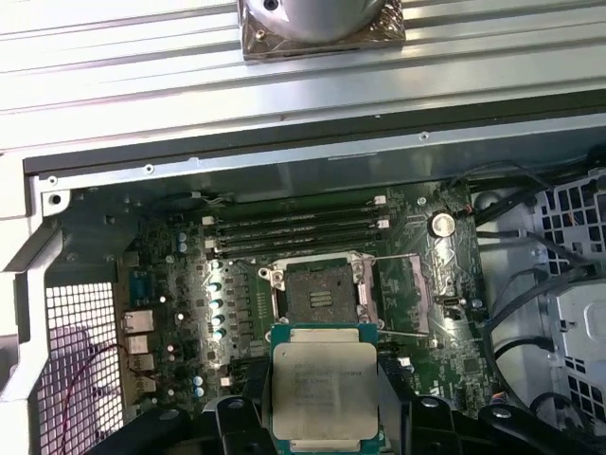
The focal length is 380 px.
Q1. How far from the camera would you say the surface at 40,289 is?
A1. about 20.1 centimeters

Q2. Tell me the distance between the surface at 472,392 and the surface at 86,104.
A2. about 44.6 centimeters

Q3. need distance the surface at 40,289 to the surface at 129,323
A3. about 10.8 centimeters

